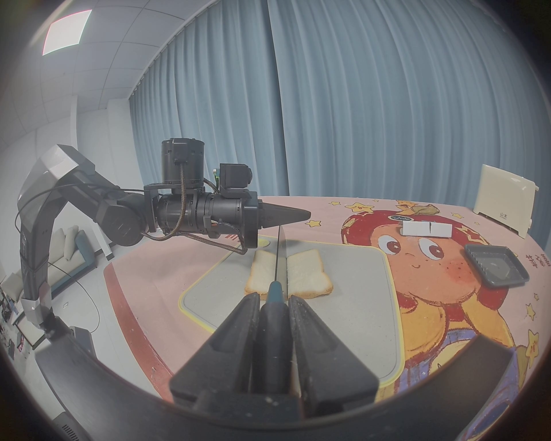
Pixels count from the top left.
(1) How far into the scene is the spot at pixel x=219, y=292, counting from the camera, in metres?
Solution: ~0.178 metres.
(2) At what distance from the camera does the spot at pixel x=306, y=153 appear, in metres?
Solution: ~0.958 metres.
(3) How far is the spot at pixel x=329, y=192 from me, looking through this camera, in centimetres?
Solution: ~101.1 centimetres.
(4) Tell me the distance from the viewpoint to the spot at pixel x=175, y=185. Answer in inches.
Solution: ~6.1 inches.
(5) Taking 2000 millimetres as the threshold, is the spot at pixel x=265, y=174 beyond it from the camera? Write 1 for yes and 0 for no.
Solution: 0
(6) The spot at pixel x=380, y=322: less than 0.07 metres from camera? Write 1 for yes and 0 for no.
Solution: 0
